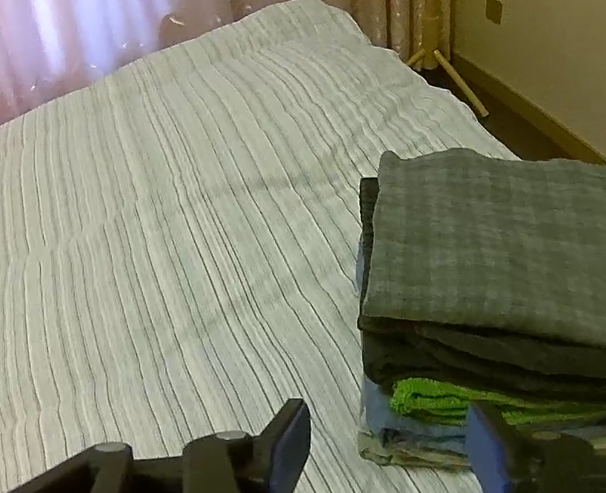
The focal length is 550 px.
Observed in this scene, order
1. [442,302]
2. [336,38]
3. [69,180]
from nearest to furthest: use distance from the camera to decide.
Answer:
1. [442,302]
2. [69,180]
3. [336,38]

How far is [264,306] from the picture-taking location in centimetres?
61.1

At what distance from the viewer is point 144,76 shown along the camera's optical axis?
3.373 feet

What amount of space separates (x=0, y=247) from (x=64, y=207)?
4.79 inches

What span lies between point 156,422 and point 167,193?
34.8 cm

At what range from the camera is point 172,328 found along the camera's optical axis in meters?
0.607

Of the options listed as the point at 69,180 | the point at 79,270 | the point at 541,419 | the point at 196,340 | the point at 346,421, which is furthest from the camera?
the point at 69,180

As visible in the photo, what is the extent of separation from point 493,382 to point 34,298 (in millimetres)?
581

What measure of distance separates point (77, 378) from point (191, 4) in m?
1.320

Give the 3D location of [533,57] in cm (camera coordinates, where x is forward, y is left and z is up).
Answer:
(163.2, -73.2, 63.4)

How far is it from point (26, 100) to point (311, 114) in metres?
1.148

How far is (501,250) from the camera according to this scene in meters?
0.374

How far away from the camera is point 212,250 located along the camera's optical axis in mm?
674

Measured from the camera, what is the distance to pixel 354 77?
870 millimetres

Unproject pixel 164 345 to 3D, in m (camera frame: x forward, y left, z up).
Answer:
(0.592, 0.155, -0.106)

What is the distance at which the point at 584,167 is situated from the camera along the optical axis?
0.455 m

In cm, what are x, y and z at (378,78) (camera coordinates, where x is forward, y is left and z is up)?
(87.0, -11.8, 27.4)

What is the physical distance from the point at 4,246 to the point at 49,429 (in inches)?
13.91

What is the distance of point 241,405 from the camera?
52.7cm

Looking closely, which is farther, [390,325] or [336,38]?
[336,38]

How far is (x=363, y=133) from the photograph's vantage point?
30.22 inches

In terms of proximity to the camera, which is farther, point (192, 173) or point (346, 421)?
point (192, 173)

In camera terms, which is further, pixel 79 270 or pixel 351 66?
pixel 351 66
